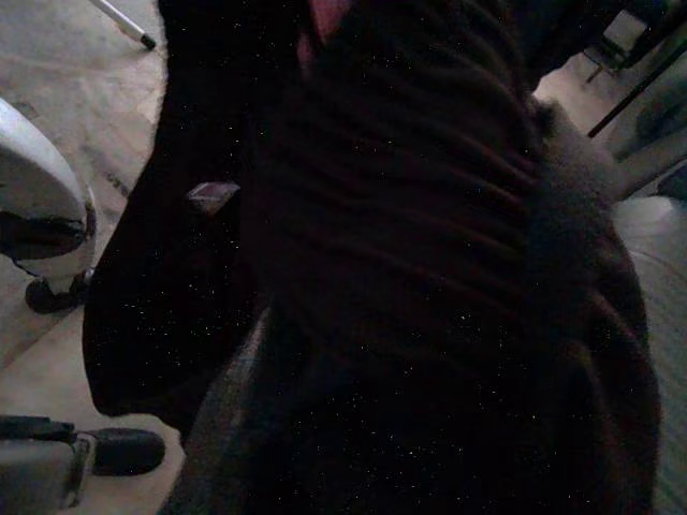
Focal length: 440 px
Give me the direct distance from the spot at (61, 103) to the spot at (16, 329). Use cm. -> I'd say 46.2 cm.
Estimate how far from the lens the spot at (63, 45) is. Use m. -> Somewhere near 0.913 m.
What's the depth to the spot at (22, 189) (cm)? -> I'd estimate 38.3 cm.
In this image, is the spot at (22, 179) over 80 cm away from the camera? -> No
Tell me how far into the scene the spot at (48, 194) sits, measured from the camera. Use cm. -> Roughly 41.1 cm from the viewpoint.
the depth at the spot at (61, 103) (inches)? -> 34.3 in from the camera.
